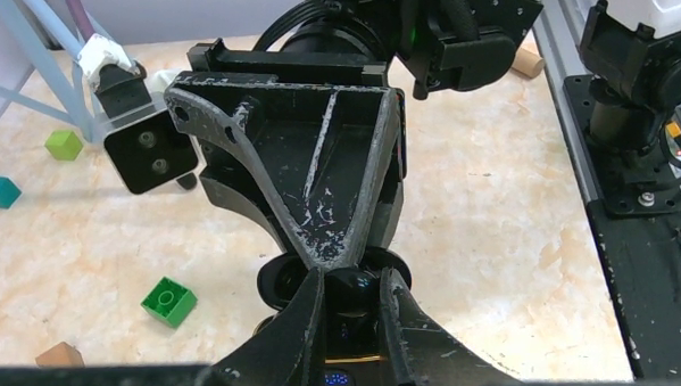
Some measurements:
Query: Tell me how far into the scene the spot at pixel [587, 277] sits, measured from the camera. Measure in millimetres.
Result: Roughly 406 mm from the viewpoint.
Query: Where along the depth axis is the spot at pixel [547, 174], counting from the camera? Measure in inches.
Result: Somewhere near 19.0 in.
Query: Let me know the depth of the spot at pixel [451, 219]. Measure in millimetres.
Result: Depth: 464 mm.
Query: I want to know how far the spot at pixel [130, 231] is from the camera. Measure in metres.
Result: It's about 0.508 m away.
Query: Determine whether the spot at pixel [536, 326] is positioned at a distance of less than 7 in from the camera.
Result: No.
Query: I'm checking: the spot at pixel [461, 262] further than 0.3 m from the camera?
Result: Yes.
